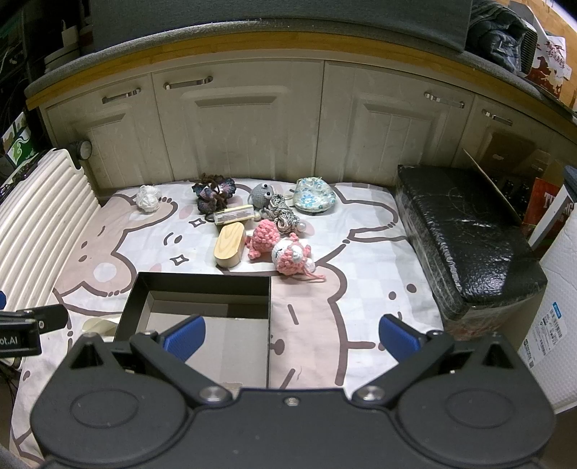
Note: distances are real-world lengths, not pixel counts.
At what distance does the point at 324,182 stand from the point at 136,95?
0.457m

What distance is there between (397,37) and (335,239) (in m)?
0.394

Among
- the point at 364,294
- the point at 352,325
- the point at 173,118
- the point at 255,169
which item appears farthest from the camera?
the point at 255,169

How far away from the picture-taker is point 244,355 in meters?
0.332

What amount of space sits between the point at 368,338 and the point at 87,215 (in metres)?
0.670

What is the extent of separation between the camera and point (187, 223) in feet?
1.659

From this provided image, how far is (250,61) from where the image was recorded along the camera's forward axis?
0.400 meters

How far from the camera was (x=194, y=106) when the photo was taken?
46.6 cm

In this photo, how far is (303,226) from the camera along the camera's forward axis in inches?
18.83

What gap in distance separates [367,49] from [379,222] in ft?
1.125

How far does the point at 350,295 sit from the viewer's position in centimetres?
40.8

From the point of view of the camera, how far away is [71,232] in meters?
0.460

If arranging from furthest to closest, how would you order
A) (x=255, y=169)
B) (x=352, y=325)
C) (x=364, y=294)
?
(x=255, y=169) → (x=364, y=294) → (x=352, y=325)

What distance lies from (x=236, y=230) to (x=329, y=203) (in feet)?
0.637

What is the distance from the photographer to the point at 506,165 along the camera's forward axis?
533mm

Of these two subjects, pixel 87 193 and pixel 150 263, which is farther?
pixel 87 193

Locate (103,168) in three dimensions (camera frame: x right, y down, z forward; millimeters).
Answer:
(-498, -213, 551)

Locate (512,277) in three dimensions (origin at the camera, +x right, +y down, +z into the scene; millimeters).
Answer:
(372, 46, 344)

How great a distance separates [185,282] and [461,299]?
1.318ft

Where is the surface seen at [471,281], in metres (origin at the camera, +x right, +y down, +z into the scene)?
(0.274, 0.049, 0.349)

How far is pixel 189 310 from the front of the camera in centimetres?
37.1

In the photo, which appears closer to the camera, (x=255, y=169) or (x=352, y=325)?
(x=352, y=325)

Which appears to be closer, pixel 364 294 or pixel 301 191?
pixel 364 294
